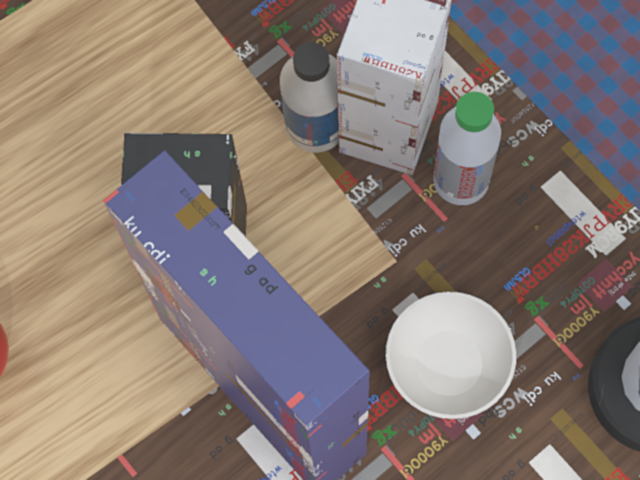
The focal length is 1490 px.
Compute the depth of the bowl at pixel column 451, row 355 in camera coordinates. 1.27 metres
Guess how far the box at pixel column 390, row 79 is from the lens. 1.15 metres
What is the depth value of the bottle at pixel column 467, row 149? 1.21 metres
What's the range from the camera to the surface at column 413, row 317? 1.26 metres
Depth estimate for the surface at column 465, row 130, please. 1.19 metres
